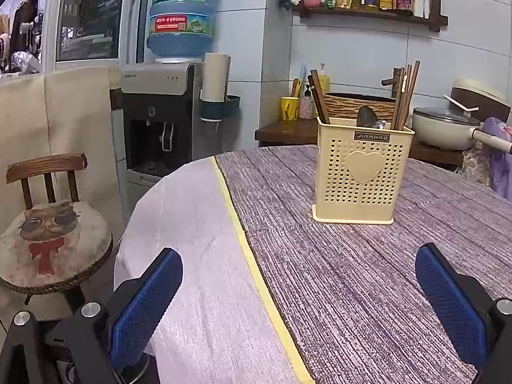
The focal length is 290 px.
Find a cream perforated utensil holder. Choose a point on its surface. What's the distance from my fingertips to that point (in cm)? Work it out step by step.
Where the fingertips would meet: at (297, 240), depth ≈ 13.1 cm
Cream perforated utensil holder: at (361, 164), depth ≈ 41.3 cm
Ahead = object depth - fingertip depth = 41.3 - 13.1 = 28.2 cm
Right of the fingertips ≈ 9.2 cm
Down from the fingertips ≈ -3.6 cm
Total distance = √(ahead² + right² + down²) = √(28.2² + 9.2² + (-3.6)²) = 29.9 cm
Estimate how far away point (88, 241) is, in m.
0.47
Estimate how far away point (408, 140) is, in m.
0.40
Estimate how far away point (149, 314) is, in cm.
7.6
